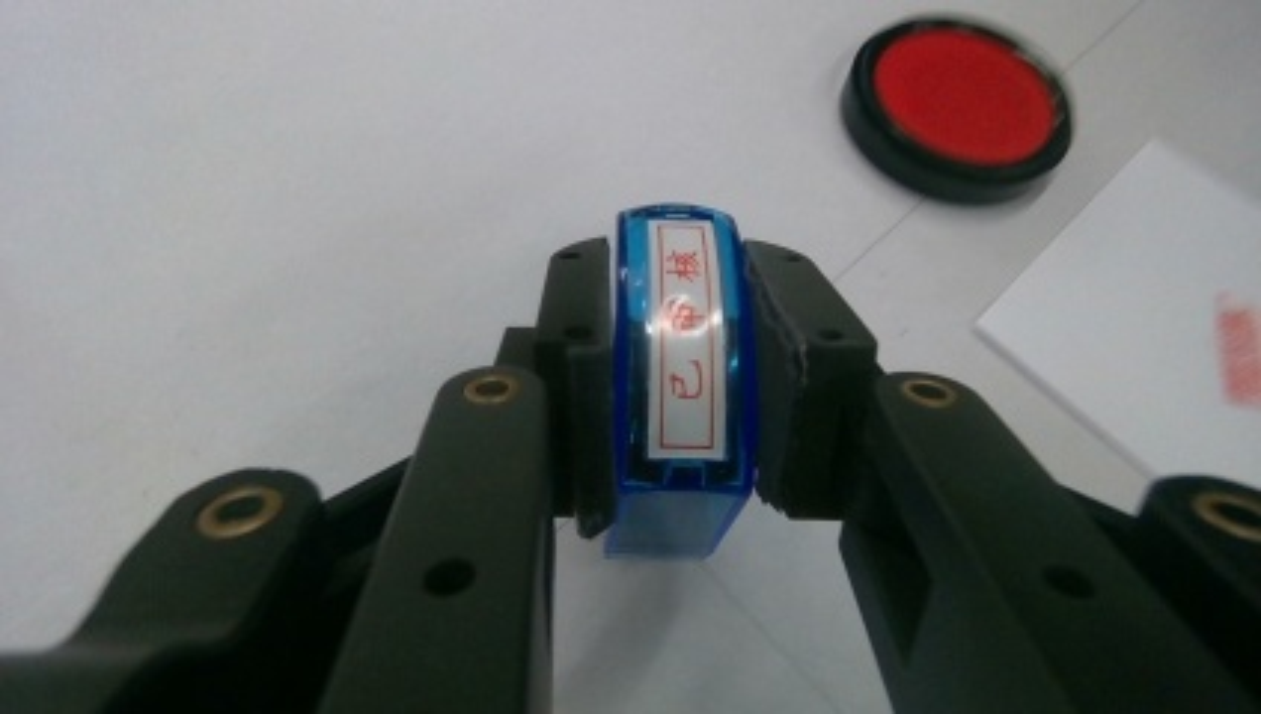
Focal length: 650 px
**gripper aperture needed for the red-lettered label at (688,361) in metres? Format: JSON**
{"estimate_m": 0.011}

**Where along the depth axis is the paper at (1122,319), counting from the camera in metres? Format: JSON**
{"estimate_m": 0.180}

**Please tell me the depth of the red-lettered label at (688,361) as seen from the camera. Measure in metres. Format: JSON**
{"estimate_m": 0.097}

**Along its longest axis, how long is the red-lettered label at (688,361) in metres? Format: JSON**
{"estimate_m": 0.039}

